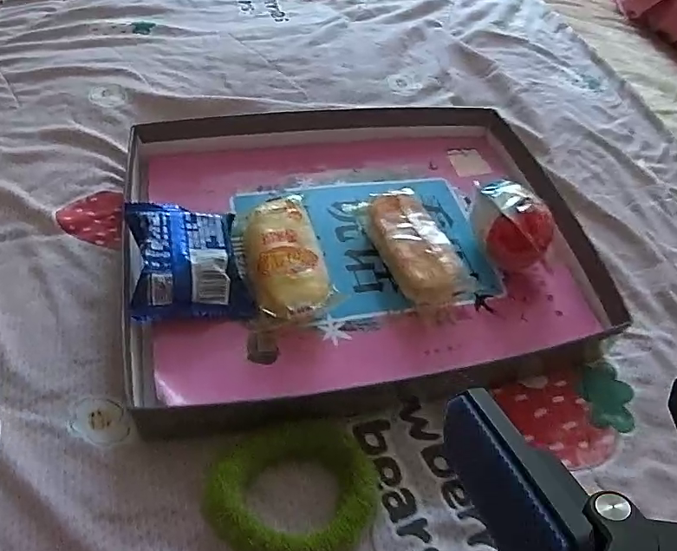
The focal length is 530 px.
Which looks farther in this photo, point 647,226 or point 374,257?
point 647,226

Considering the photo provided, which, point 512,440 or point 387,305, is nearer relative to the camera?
point 512,440

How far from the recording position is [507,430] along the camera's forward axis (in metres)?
0.100

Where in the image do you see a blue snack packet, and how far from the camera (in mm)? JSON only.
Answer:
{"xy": [179, 263], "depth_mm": 286}

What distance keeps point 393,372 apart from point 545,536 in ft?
0.735

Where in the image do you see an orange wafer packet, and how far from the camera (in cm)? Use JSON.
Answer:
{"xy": [414, 245], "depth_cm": 32.3}

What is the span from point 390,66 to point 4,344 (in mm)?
422

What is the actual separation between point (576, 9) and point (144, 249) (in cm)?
84.1

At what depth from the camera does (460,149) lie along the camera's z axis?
0.438 meters

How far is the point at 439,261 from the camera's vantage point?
0.317 m

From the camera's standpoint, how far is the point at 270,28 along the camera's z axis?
52.5 centimetres

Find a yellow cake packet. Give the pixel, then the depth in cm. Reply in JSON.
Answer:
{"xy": [284, 248], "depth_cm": 30.8}

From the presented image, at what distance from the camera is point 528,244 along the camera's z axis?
317mm

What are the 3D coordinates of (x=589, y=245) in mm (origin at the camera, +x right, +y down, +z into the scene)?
(178, -18, 349)

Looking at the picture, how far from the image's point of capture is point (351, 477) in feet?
0.806

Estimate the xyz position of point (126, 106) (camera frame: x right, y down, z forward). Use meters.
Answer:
(-0.178, -0.145, 0.415)

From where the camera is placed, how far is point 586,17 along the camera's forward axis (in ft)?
2.476

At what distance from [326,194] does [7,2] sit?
54.5cm

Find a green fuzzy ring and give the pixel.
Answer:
(291, 491)

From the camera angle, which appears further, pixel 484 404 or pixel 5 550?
pixel 5 550

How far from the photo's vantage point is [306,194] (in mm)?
378
